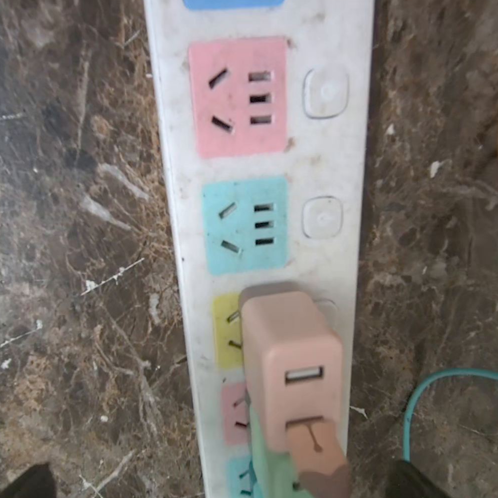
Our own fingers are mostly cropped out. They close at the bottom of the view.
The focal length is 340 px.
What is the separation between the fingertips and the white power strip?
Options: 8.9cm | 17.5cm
8.9cm
